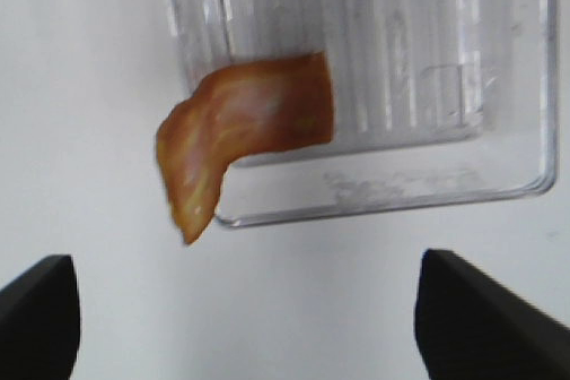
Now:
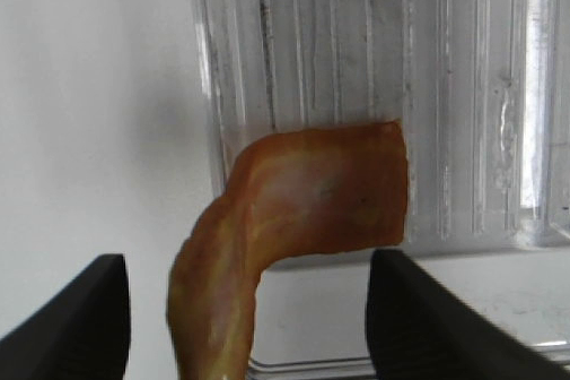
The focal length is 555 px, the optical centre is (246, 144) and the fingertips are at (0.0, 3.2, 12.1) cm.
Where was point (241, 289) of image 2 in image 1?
[209, 163]
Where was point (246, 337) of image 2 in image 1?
[214, 193]
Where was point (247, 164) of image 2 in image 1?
[210, 83]
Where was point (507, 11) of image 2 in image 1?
out of view
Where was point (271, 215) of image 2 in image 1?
[233, 124]
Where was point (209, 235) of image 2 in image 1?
[181, 118]
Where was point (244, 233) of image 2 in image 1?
[210, 128]
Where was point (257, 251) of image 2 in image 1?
[225, 149]
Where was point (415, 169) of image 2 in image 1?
[337, 87]
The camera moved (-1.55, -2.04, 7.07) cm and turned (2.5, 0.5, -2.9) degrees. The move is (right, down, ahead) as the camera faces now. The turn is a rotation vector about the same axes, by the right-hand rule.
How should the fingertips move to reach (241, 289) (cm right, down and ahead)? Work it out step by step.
In image 1: (209, 163)
Lens distortion: small
Without the rotation = (209, 163) rotated by (-2.5, -0.5, 2.9) degrees = (203, 185)
Shift in y = 185 - 289 = -104 px
Pixels from centre = 185 - 144 = 41 px
Depth = (focal length × move down - pixels from centre × move ahead) / shift = (555 × (-2.04) - 41 × 7.07) / (-104) = (-1132.2 - 289.87) / (-104) = -1422.07 / (-104) = 13.7 cm
Right of the camera = (x - centre x) × depth / focal length = (241 - 246) × 13.7 / 555 = -0.1 cm
Down from the camera = (y - centre y) × depth / focal length = (289 - 144) × 13.7 / 555 = 3.6 cm
Offset = (right, down, depth) - fingertips = (-0.1, 3.6, 13.7) - (0.0, 3.2, 12.1) = (-0.1, 0.4, 1.6) cm
Between the fingers? maybe
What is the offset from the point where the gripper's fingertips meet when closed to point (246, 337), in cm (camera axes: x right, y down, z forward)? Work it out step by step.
In image 1: (214, 193)
Lens distortion: small
Without the rotation = (214, 193) rotated by (-2.5, -0.5, 2.9) degrees = (206, 216)
Shift in y = 216 - 337 = -121 px
Pixels from centre = 216 - 144 = 72 px
Depth = (focal length × move down - pixels from centre × move ahead) / shift = (555 × (-2.04) - 72 × 7.07) / (-121) = (-1132.2 - 509.04) / (-121) = -1641.24 / (-121) = 13.6 cm
Right of the camera = (x - centre x) × depth / focal length = (246 - 246) × 13.6 / 555 = 0.0 cm
Down from the camera = (y - centre y) × depth / focal length = (337 - 144) × 13.6 / 555 = 4.7 cm
Offset = (right, down, depth) - fingertips = (0.0, 4.7, 13.6) - (0.0, 3.2, 12.1) = (0.0, 1.5, 1.5) cm
Between the fingers? no
